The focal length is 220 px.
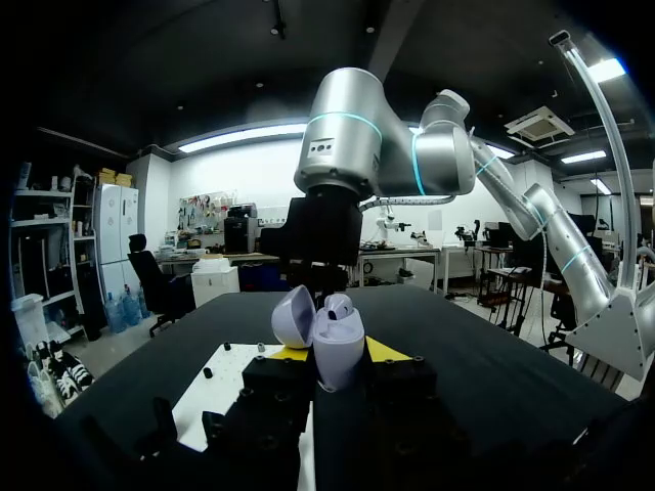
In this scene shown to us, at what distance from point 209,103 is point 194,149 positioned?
31.22 inches

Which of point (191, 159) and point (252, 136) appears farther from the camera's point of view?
point (191, 159)

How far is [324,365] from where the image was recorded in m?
0.09

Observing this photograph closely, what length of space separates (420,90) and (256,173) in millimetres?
2756

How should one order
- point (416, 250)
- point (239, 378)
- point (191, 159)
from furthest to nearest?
point (191, 159)
point (416, 250)
point (239, 378)

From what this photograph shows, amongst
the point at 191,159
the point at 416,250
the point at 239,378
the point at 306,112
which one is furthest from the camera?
the point at 191,159

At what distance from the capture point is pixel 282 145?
2.94 m

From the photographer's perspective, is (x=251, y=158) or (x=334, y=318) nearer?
(x=334, y=318)

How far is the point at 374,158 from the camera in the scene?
8.54 inches

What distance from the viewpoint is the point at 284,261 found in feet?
0.73

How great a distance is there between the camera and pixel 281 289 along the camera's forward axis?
2757 mm

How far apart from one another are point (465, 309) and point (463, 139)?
1.242ft

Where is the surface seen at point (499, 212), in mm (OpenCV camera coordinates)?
(2942, -850, 3197)

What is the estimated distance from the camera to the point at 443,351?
0.29m

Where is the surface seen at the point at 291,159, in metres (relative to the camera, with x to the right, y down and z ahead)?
(-0.775, -1.490, 2.962)

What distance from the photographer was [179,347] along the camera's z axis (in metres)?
0.28

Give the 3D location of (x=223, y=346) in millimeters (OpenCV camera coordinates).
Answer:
(-198, 148, 299)

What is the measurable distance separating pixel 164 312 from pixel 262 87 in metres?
3.10

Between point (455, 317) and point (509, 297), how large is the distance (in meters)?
0.77

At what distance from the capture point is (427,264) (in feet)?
9.60

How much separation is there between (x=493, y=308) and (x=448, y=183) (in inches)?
107.15

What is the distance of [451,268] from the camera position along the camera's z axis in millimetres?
3146

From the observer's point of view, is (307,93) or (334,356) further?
(307,93)
